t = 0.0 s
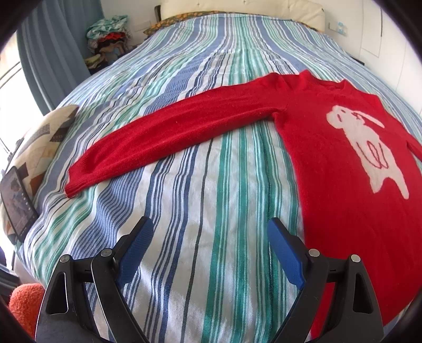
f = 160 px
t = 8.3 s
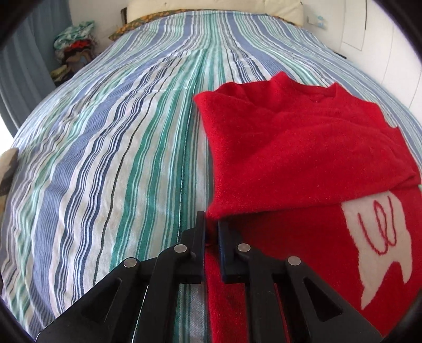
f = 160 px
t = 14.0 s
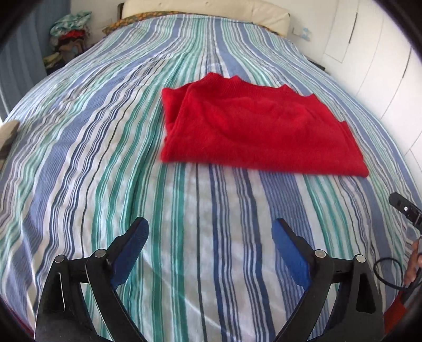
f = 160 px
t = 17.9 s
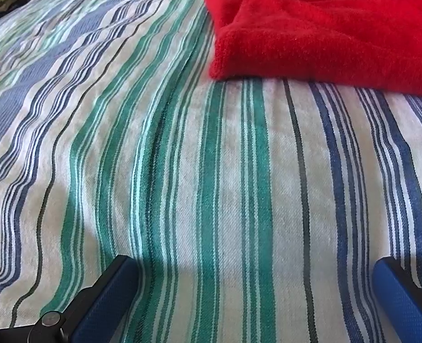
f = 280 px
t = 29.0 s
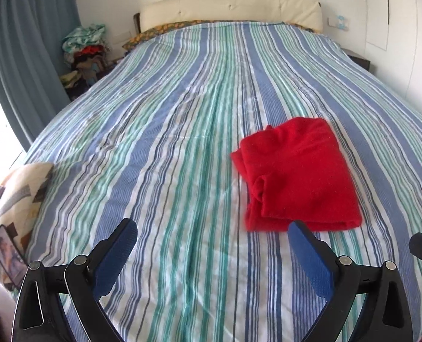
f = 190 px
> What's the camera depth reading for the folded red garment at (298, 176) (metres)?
About 0.265m.
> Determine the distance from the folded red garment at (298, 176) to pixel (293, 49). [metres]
About 1.127m.
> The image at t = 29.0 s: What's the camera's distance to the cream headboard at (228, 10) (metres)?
About 1.081m.
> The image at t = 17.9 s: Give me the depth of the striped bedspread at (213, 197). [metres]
About 0.108m.
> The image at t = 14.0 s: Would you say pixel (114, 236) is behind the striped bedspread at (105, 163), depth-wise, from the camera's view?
No.
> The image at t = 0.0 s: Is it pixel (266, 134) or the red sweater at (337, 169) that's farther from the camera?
Pixel (266, 134).
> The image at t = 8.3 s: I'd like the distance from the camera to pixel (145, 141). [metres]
About 0.159m.
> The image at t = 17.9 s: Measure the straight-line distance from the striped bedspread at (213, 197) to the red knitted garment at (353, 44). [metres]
About 0.111m.
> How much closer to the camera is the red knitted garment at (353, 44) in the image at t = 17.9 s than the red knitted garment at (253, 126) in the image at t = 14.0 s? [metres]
0.069m.
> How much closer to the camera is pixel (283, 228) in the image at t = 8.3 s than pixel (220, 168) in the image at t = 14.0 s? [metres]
0.084m.
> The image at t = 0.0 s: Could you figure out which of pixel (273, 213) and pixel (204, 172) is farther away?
Pixel (204, 172).
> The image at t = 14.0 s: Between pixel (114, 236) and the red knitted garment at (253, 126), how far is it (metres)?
About 0.197m.
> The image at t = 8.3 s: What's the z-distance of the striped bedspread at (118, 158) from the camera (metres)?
About 0.149m.
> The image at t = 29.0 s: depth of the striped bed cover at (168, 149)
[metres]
About 0.390m.
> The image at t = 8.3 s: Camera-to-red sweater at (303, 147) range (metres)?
About 0.127m.
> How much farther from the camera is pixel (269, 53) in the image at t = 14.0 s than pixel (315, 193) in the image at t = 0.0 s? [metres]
0.635m.
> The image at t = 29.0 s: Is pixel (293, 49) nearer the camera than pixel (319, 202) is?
No.
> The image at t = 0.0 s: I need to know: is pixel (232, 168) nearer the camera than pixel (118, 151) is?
Yes.
